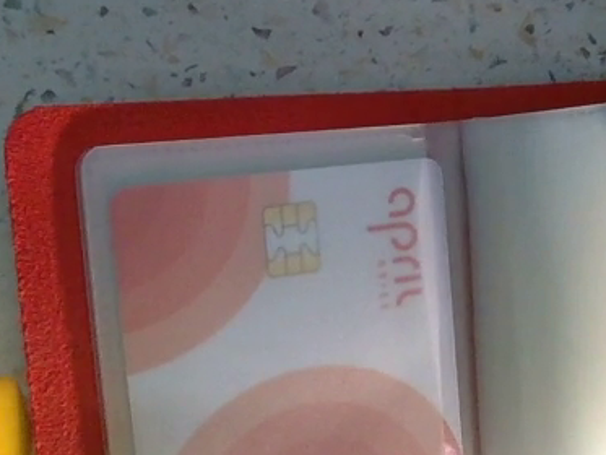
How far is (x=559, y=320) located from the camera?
0.376ft

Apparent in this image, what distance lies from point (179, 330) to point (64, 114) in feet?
0.12

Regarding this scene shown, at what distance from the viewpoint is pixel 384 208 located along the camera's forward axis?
104 millimetres

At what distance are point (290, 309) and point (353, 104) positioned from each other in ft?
0.12

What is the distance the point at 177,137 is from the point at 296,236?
2.4cm

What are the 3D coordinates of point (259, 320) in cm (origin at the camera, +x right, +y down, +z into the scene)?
(-0.7, 1.4, 10.0)

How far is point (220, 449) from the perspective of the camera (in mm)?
100

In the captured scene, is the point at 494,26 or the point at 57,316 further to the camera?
the point at 494,26

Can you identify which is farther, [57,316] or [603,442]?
[603,442]

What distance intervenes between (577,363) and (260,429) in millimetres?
60

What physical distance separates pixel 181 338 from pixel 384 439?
38 millimetres

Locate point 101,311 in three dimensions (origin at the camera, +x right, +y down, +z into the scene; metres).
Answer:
(-0.029, 0.012, 0.095)

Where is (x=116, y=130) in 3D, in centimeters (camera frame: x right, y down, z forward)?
(-2.8, -1.4, 9.4)

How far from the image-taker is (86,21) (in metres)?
0.10

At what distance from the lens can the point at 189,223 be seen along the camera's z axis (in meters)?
0.10

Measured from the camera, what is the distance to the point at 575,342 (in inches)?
4.57

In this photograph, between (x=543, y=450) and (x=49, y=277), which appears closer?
(x=49, y=277)

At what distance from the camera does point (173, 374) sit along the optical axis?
0.10 metres

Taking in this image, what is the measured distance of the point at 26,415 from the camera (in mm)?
99

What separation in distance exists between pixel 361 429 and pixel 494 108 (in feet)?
0.20

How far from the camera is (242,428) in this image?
101mm
